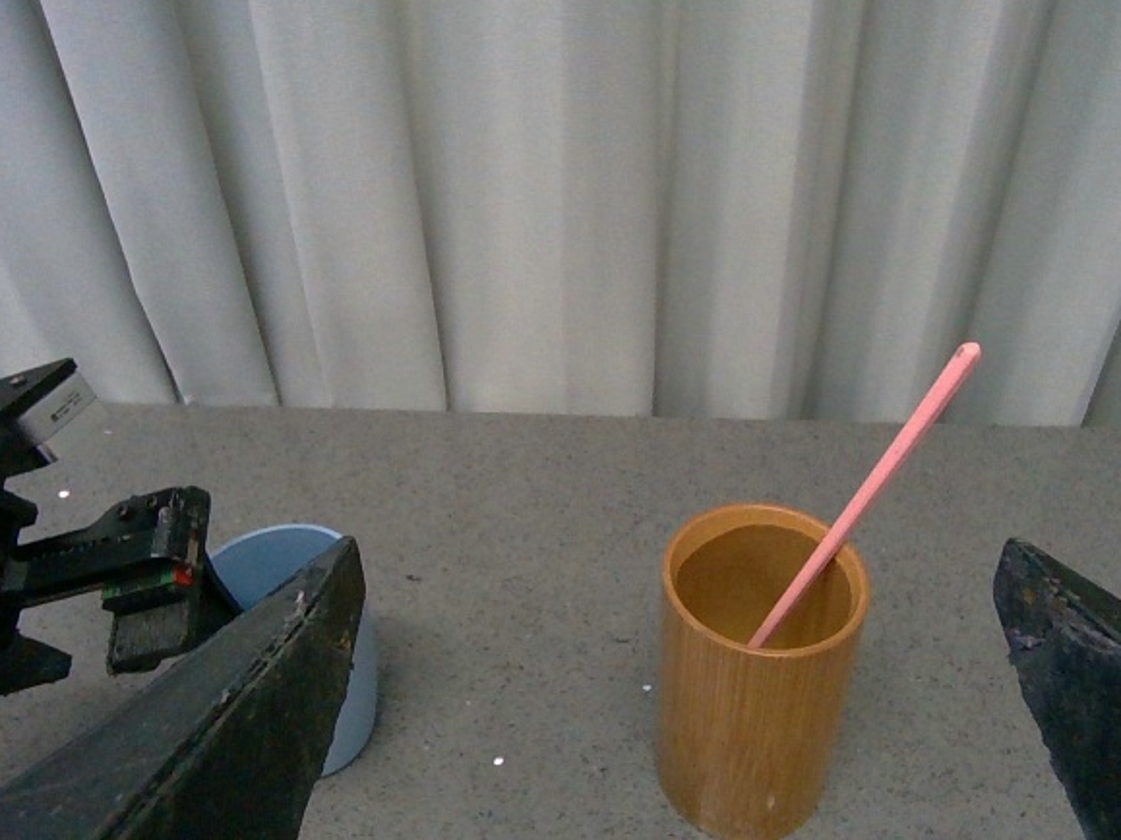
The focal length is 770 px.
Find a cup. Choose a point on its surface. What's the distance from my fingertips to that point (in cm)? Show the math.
Where the fingertips would meet: at (661, 558), depth ~ 10.0 cm
Cup: at (748, 715), depth ~ 29.4 cm
Ahead = object depth - fingertip depth = 29.4 - 10.0 = 19.4 cm
Right of the fingertips ~ 4.9 cm
Down from the fingertips ~ 10.4 cm
Straight-line distance = sqrt(ahead**2 + right**2 + down**2) = sqrt(19.4**2 + 4.9**2 + 10.4**2) = 22.6 cm
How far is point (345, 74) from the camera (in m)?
0.494
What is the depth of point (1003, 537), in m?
0.512
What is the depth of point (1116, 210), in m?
0.534
